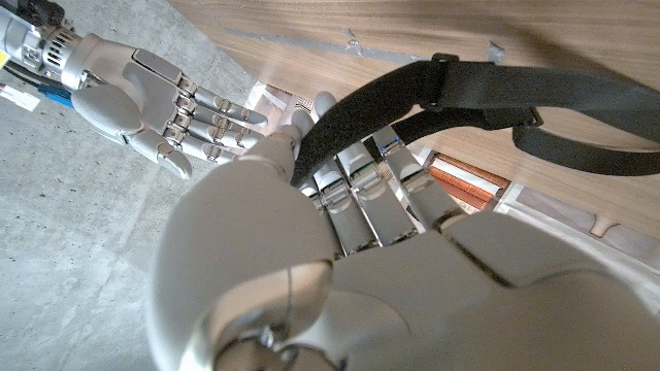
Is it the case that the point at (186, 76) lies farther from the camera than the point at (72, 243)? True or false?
False.
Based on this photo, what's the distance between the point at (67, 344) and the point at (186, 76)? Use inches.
~39.4 in
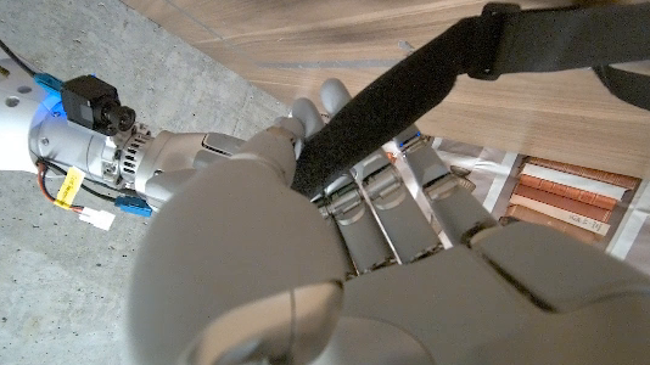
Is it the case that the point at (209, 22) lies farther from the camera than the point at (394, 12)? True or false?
True.
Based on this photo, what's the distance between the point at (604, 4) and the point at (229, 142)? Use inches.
~11.4 in
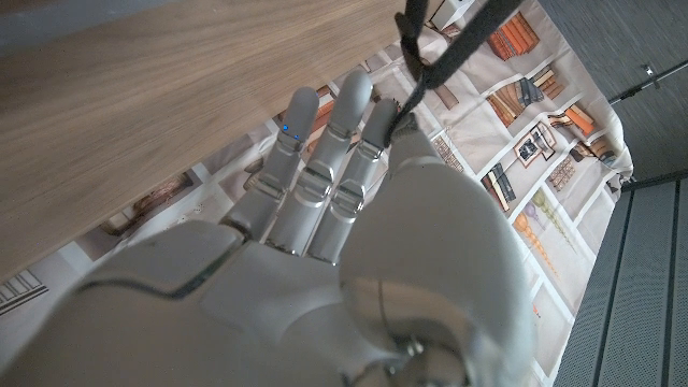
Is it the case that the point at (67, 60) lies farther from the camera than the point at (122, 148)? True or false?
False.
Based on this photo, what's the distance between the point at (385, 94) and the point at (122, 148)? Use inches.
~19.9 in
